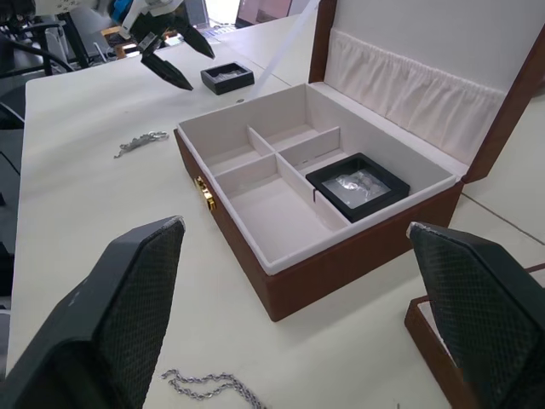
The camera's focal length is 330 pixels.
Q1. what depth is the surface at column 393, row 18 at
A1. about 11.8 in

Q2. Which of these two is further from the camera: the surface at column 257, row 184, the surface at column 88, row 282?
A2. the surface at column 257, row 184

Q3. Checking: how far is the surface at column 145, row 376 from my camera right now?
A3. about 2.8 in

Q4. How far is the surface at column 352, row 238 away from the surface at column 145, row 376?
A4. about 6.5 in

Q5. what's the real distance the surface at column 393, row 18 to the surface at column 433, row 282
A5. about 11.4 in

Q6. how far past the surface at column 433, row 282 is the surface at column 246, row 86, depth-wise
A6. about 17.9 in

